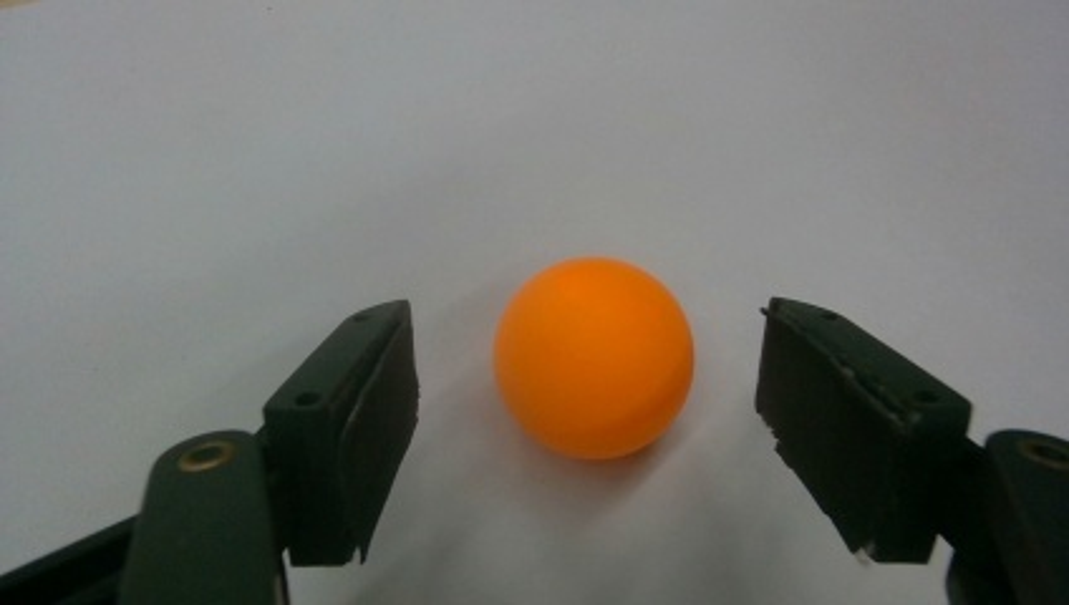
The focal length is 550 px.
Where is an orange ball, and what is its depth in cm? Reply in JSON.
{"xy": [596, 356], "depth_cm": 9.5}
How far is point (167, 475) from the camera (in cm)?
6.0
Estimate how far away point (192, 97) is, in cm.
16.6
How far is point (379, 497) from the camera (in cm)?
7.8
